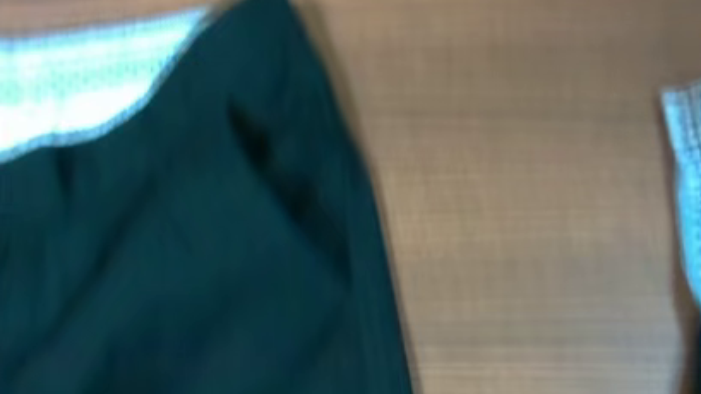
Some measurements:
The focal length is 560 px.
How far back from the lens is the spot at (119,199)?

0.322 m.

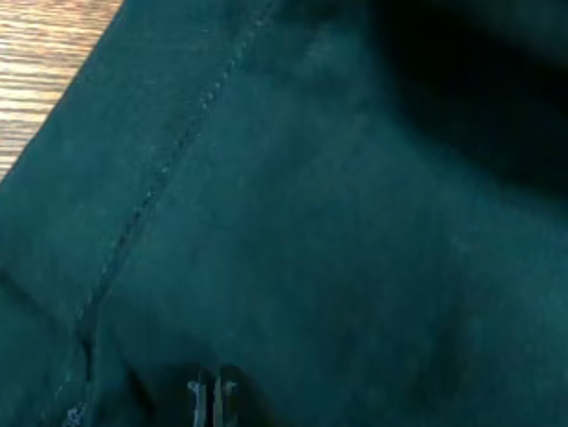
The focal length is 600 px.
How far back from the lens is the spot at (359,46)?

0.129 m.

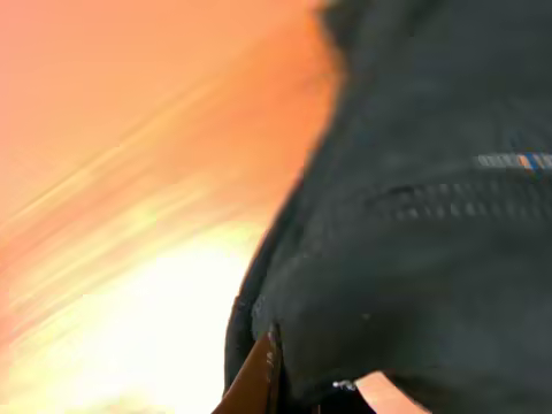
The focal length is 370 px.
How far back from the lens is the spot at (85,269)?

0.575 m.

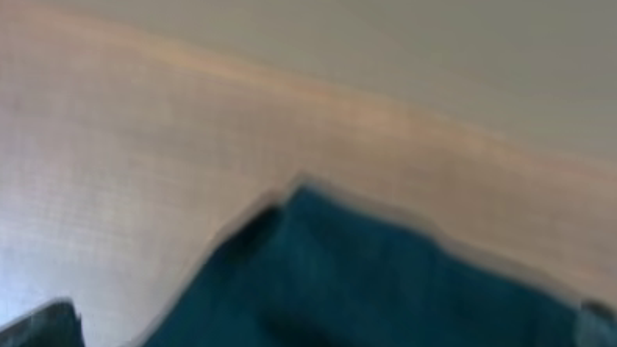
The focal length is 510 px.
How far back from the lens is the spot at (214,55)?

0.398 m.

